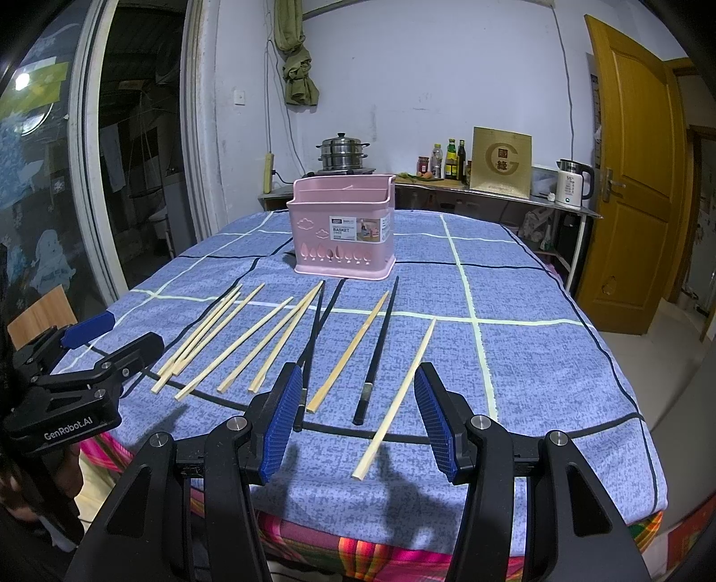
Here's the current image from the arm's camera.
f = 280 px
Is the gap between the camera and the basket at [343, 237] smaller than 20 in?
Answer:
Yes
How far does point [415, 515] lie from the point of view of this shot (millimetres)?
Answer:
Approx. 113 mm
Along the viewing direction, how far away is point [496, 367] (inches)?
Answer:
Approx. 8.8 in
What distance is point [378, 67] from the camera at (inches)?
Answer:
Approx. 50.3 in
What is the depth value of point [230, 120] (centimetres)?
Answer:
Approx. 106.9 cm
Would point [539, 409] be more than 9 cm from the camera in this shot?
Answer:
Yes
